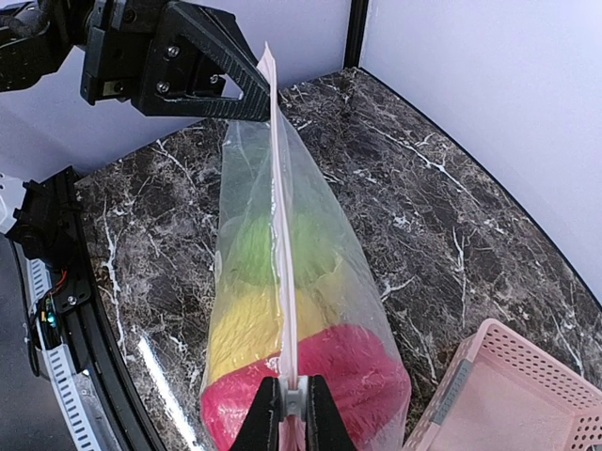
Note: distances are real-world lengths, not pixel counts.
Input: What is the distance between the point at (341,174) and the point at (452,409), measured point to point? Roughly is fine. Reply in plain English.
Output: It comes to 41 centimeters.
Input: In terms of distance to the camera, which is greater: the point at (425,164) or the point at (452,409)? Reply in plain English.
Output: Looks like the point at (425,164).
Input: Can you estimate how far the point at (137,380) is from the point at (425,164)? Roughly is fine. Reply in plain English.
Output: About 59 centimeters, straight-line.
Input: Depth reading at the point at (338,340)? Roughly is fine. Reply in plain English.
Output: About 12 centimeters.
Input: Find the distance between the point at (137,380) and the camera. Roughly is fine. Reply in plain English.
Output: Somewhere near 36 centimeters.
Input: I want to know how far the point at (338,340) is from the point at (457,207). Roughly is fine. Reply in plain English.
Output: Close to 48 centimeters.
